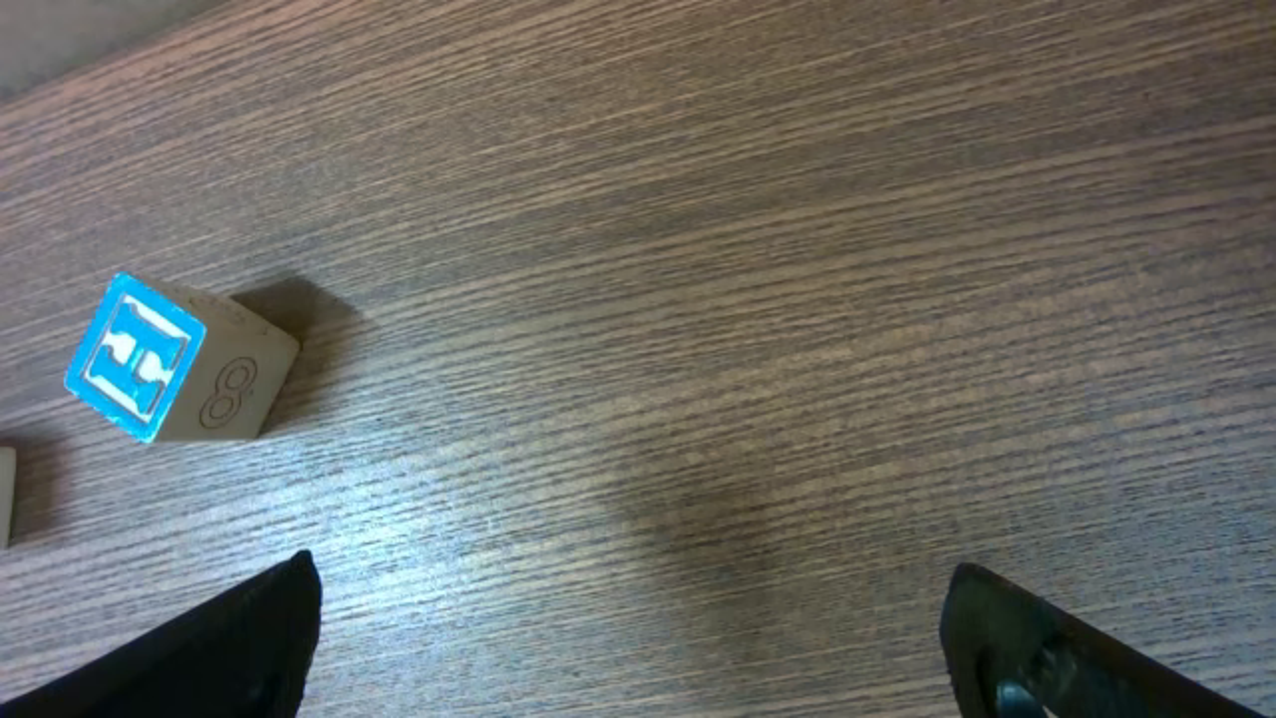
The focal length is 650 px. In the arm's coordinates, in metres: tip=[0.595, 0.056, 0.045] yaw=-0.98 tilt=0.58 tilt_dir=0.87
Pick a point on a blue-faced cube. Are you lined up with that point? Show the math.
Blue-faced cube: pixel (176, 359)
Spot straight below the gripper: (673, 540)
Error right in the image ≈ -0.106 m
Error up in the image ≈ 0.040 m
Image right, in the arm's axes = (cos(yaw), sin(yaw)) = (cos(-0.98), sin(-0.98)) = (0.557, -0.830)
Image up, in the arm's axes = (-sin(yaw), cos(yaw)) = (0.830, 0.557)
Move = error right · image right + error up · image up = -0.106 · (0.557, -0.830) + 0.040 · (0.830, 0.557) = (-0.026, 0.110) m
New position = tip + move = (0.595, 0.056) + (-0.026, 0.110) = (0.569, 0.166) m
Distance to move = √((-0.026)² + 0.110²) = 0.113 m
Lined up (within 0.02 m)? 0.113 ≥ 0.02, so no
